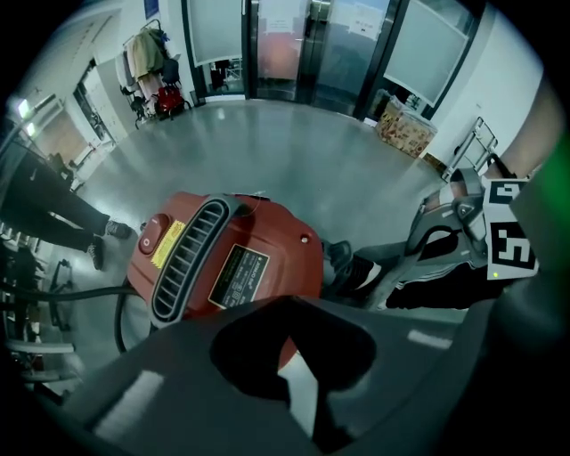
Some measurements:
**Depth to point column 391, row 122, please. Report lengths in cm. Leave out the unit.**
100.4

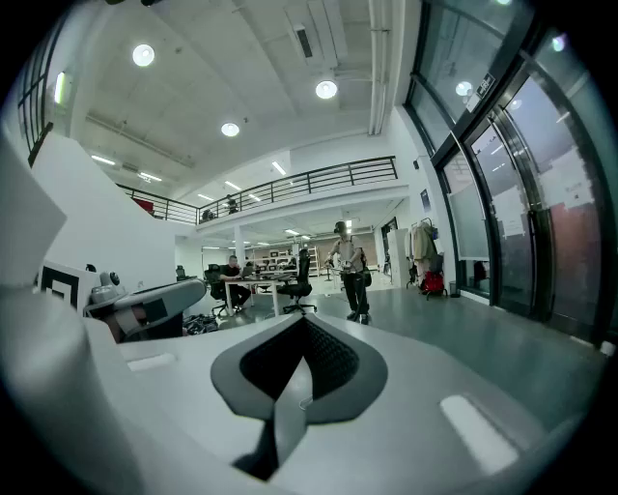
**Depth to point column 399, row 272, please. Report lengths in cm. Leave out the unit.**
364.1

